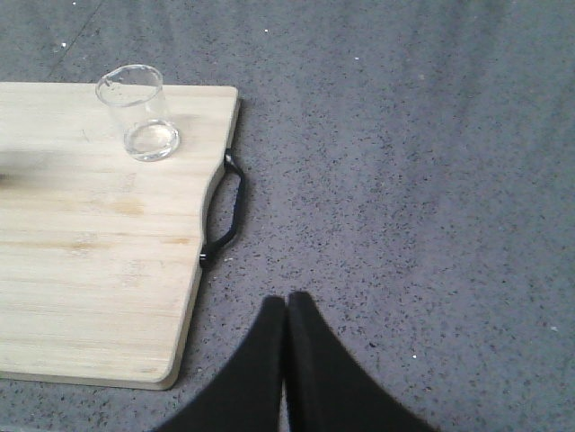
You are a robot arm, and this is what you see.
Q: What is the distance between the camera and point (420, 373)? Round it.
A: 26 cm.
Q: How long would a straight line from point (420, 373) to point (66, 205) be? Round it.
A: 27 cm.
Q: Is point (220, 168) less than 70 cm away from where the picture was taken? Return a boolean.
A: True
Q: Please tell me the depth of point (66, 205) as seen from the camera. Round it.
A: 33 cm.
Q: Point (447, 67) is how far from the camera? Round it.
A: 46 cm.
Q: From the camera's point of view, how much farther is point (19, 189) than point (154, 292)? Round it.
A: 7 cm.
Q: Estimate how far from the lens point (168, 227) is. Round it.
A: 31 cm.
